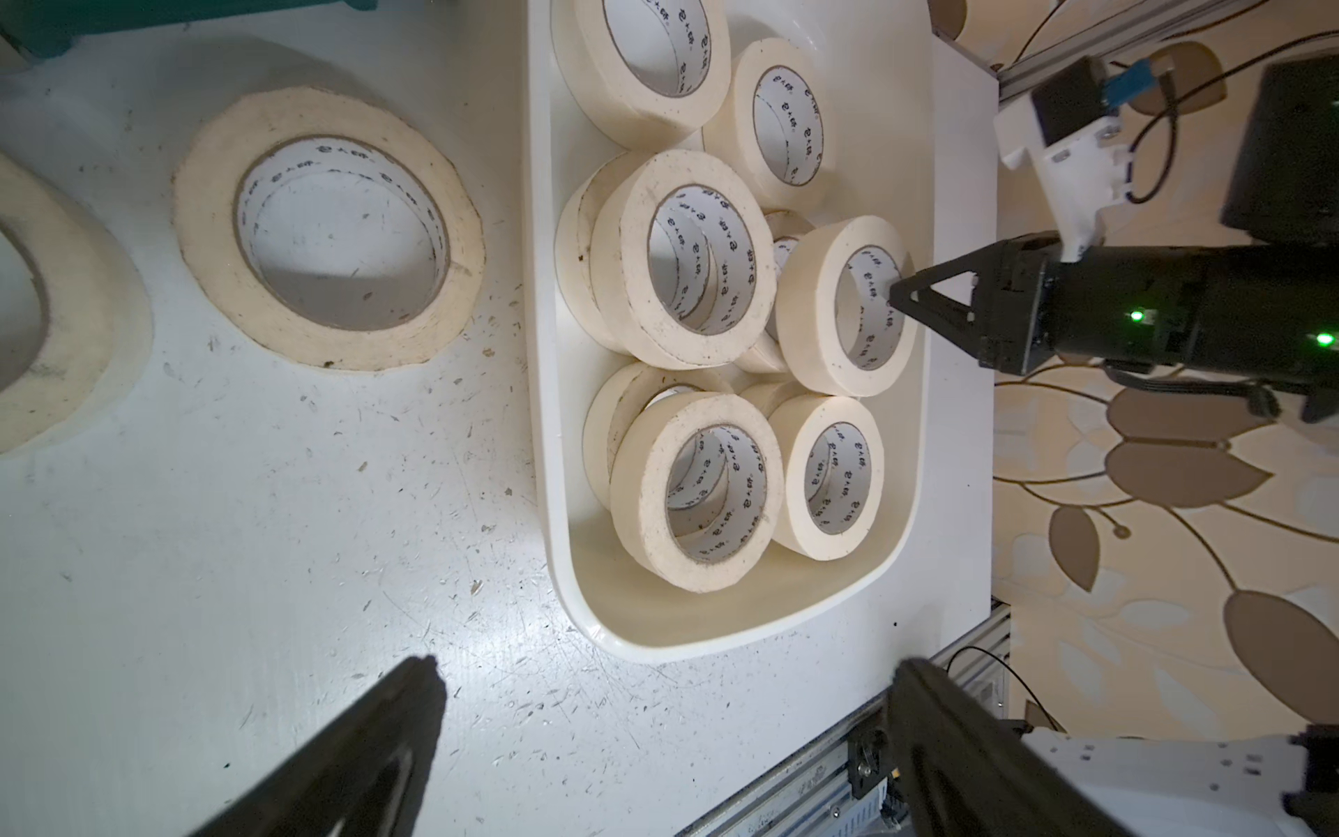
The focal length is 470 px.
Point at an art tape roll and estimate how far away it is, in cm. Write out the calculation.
Location: (704, 559)
Edges: (696, 393), (696, 591)
Span in the image = 591 - 393 = 198 px
Actual span: about 11.1 cm
Depth = focal length * actual span / span in the image = 470 * 11.1 / 198 = 26.3 cm
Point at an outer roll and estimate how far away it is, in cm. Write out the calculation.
Location: (825, 428)
Edges: (825, 397), (831, 559)
Span in the image = sqrt((831 - 825)^2 + (559 - 397)^2) = 162 px
Actual span: about 11.4 cm
Depth = focal length * actual span / span in the image = 470 * 11.4 / 162 = 33.1 cm
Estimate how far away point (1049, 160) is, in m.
0.252
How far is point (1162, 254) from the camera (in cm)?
23.3
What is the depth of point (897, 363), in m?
0.347
